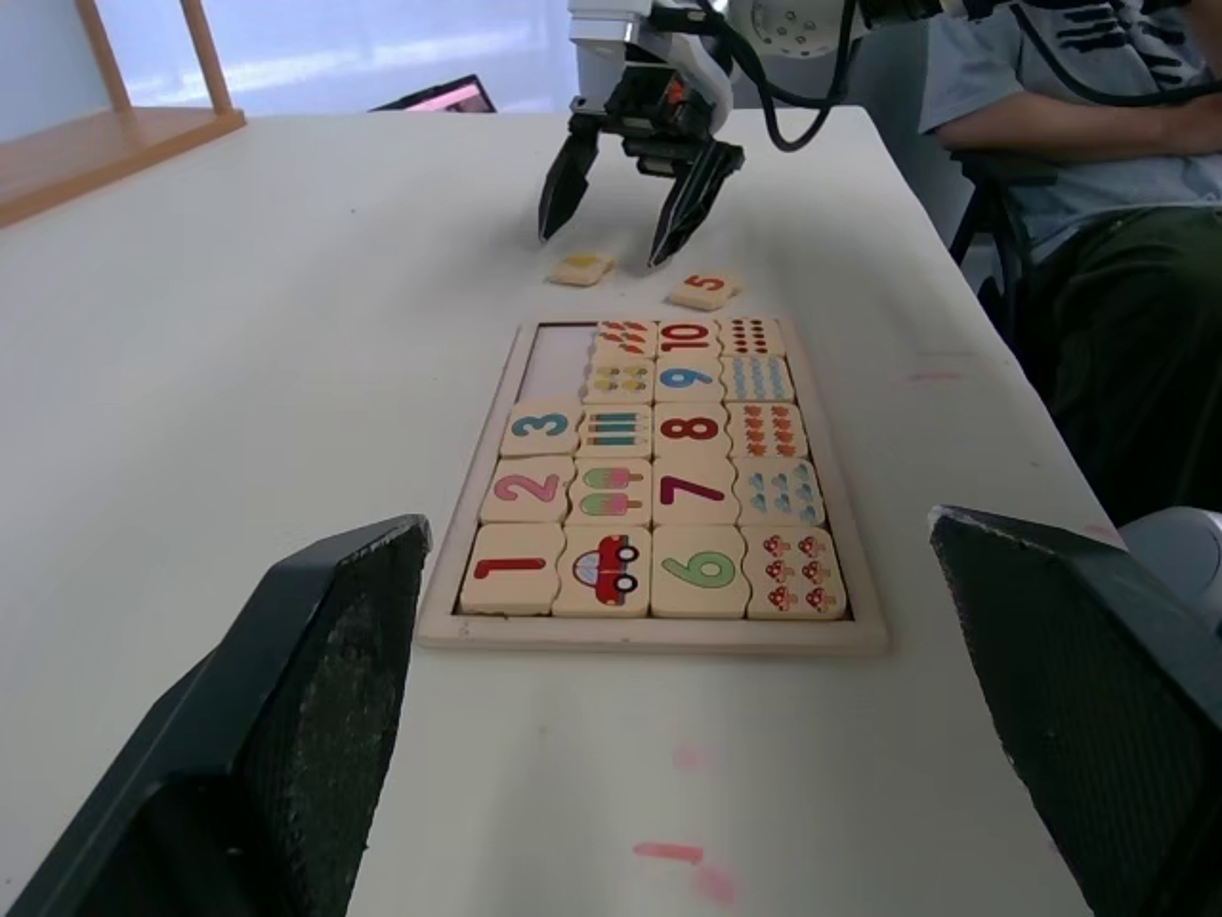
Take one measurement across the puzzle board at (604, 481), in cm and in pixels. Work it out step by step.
Real size ~ 12.9 cm
Edges: (467, 479), (842, 486)
Apparent size = sqrt((842 - 467)**2 + (486 - 479)**2) = 375 px
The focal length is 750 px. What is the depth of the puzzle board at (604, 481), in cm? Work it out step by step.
Distance from the camera = focal length * real size / apparent size = 750 * 12.9 / 375 = 25.8 cm
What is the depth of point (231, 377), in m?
0.333
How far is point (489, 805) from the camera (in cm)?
17.2
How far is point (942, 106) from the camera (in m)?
1.087
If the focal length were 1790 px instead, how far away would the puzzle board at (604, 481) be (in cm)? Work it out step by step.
Distance from the camera = focal length * real size / apparent size = 1790 * 12.9 / 375 = 61.6 cm
